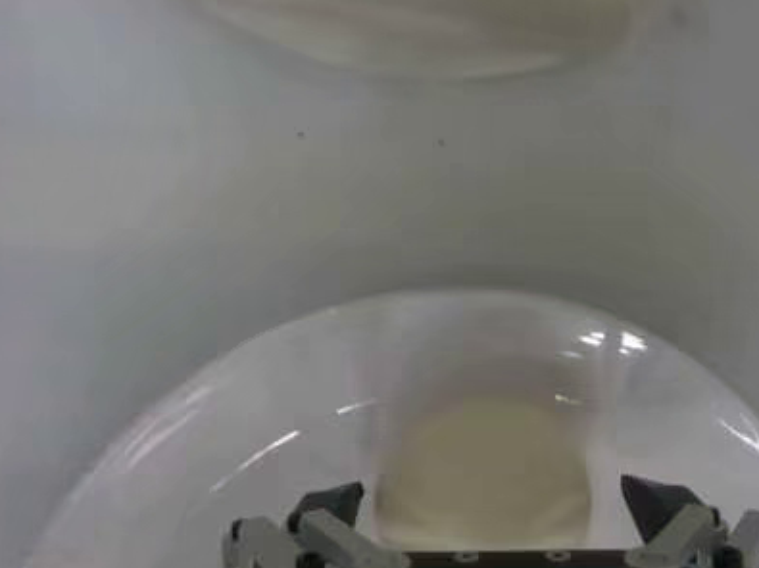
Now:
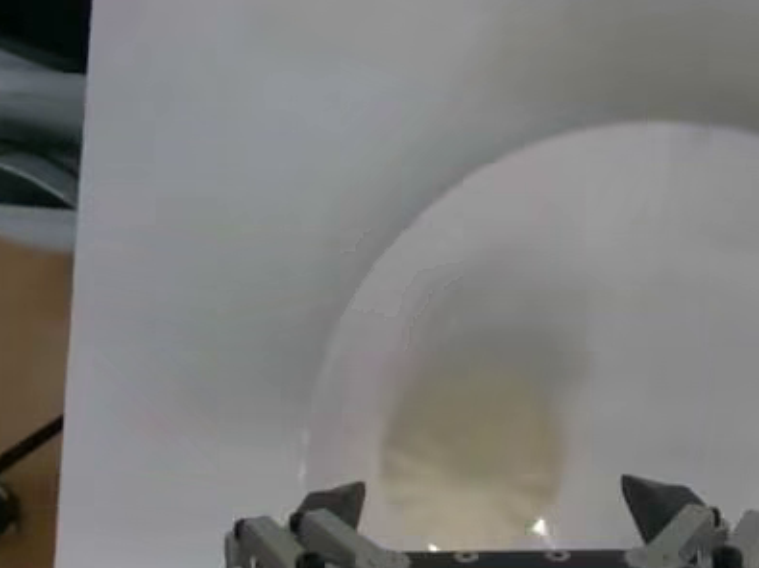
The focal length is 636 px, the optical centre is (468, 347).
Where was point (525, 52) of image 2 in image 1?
[243, 202]
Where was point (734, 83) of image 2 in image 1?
[503, 216]
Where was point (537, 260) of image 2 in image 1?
[283, 463]
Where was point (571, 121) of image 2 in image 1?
[312, 281]
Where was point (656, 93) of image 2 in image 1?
[412, 236]
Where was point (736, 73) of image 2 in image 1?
[504, 205]
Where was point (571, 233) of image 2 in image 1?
[321, 426]
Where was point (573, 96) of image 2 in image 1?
[311, 250]
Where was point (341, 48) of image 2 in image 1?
out of view
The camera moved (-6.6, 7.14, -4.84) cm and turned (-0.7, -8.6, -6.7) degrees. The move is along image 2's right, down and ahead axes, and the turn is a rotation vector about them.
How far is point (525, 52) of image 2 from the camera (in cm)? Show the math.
Same point in image 1: (243, 202)
Lens distortion: small
Without the rotation = (243, 202) rotated by (0.7, 8.6, 6.7) degrees = (363, 181)
Shift in x = 363 - 525 = -162 px
Pixels from centre = 363 - 468 = -105 px
Depth = (focal length × move right - pixels from centre × move ahead) / shift = (636 × (-6.6) - (-105) × (-4.84)) / (-162) = (-4197.6 - 508.2) / (-162) = -4705.8 / (-162) = 29.0 cm
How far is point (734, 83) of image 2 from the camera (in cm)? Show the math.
Same point in image 1: (503, 216)
Lens distortion: small
Without the rotation = (503, 216) rotated by (0.7, 8.6, 6.7) degrees = (616, 216)
Shift in y = 216 - 83 = 133 px
Pixels from centre = 216 - 347 = -131 px
Depth = (focal length × move down - pixels from centre × move ahead) / shift = (636 × 7.14 - (-131) × (-4.84)) / 133 = (4541.04 - 634.04) / 133 = 3907 / 133 = 29.4 cm
